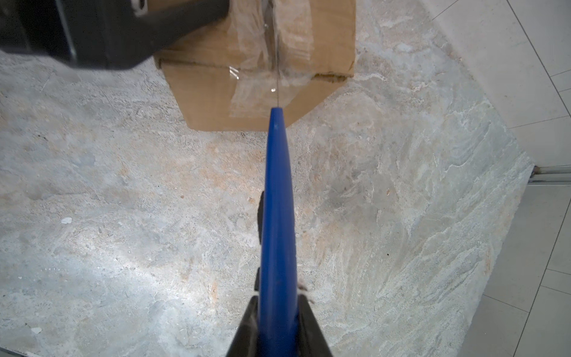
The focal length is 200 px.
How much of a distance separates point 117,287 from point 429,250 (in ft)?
1.650

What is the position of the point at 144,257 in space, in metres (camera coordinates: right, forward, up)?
(-0.168, 0.227, -0.088)

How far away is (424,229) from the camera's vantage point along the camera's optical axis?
0.392 meters

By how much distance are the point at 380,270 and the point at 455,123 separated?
311mm

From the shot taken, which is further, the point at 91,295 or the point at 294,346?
the point at 91,295

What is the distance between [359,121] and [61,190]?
15.71 inches

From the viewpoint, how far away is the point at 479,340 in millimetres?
455

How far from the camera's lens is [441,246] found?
0.408m

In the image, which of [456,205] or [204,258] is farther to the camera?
[456,205]

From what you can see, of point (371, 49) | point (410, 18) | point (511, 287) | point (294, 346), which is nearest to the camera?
point (294, 346)

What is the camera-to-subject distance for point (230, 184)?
26.7 cm

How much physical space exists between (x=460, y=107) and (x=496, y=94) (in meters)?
0.120

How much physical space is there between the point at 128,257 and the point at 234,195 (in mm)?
138

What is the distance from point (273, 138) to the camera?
3.53 inches

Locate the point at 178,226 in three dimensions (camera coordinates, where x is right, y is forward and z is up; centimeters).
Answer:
(-13.4, 24.2, -5.6)

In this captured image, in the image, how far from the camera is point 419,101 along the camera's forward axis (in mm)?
395

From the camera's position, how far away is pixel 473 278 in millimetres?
441

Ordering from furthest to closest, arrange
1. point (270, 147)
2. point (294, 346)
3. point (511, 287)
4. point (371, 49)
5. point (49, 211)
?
point (511, 287)
point (371, 49)
point (49, 211)
point (270, 147)
point (294, 346)

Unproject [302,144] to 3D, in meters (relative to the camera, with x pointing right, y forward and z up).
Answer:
(0.023, 0.307, 0.045)

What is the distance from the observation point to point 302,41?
12.4cm

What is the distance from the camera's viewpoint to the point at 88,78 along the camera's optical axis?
8.54 inches

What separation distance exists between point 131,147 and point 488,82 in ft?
2.201
